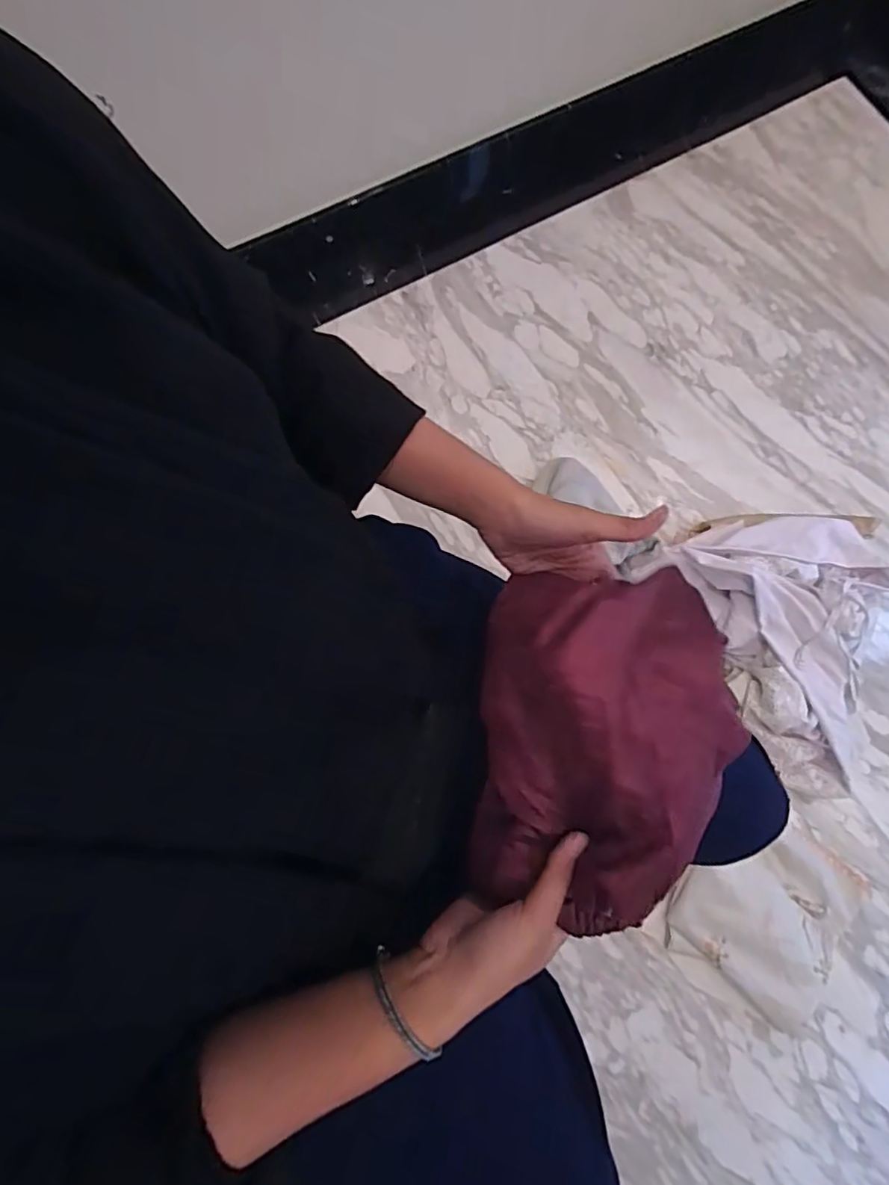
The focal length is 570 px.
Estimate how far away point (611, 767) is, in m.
0.340
